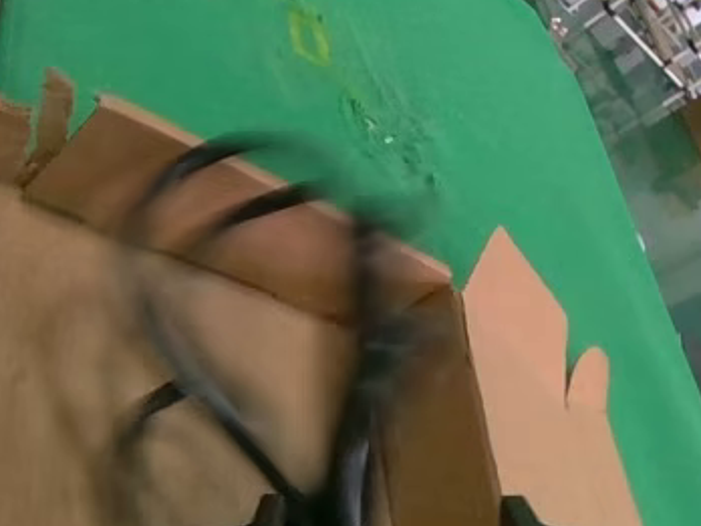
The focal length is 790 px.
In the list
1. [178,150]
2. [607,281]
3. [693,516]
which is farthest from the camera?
[607,281]

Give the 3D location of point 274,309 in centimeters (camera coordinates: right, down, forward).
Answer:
(-3.2, 1.9, 33.0)

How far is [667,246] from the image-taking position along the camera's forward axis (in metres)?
3.545

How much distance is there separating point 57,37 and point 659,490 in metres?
0.448

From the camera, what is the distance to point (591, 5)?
14.961 ft

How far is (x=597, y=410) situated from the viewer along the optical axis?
0.506 meters

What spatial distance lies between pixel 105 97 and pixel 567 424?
339 millimetres

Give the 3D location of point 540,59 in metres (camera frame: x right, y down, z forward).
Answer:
(0.190, -0.204, 0.785)

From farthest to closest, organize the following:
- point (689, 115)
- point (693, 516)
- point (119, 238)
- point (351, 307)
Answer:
1. point (689, 115)
2. point (693, 516)
3. point (351, 307)
4. point (119, 238)

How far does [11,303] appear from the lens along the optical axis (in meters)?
0.242

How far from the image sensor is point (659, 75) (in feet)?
17.001

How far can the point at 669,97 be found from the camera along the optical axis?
503.0 centimetres

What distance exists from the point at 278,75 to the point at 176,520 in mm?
254

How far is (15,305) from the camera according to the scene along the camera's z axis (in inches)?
9.55

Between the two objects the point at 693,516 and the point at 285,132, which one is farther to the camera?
the point at 693,516

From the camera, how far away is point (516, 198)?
1.894ft

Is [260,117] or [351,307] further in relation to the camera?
[260,117]

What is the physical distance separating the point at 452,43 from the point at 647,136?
396.8 cm

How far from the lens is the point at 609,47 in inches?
181.38

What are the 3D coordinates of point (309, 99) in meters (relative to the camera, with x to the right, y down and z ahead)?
(-0.023, -0.091, 0.438)

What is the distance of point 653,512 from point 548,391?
0.125 metres

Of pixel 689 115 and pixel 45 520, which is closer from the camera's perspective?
pixel 45 520

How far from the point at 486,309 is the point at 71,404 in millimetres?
191
